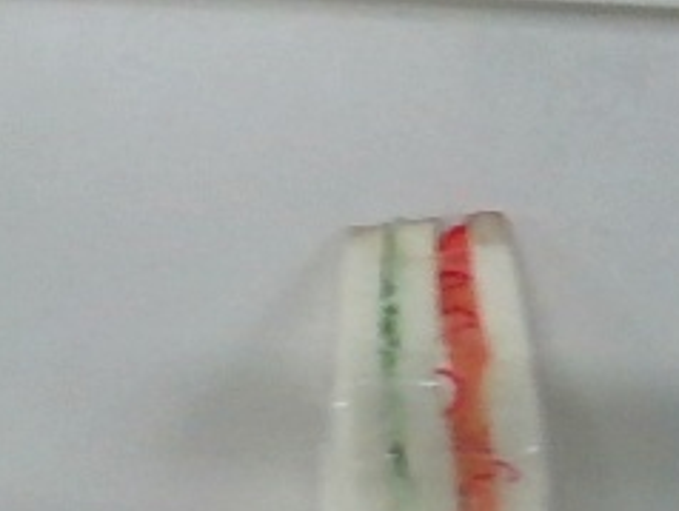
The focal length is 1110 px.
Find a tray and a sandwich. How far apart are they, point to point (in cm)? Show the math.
Tray: pixel (64, 346), depth ~ 34.0 cm
Sandwich: pixel (426, 478), depth ~ 30.5 cm
Difference across the image ~ 11.2 cm
Depth difference = 34.0 - 30.5 = 3.5 cm
Distance = sqrt(difference across the image**2 + depth difference**2) = sqrt(11.2**2 + 3.5**2) = 11.7 cm
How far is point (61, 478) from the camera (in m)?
0.35
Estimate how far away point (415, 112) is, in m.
0.32
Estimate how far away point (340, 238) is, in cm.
33.0
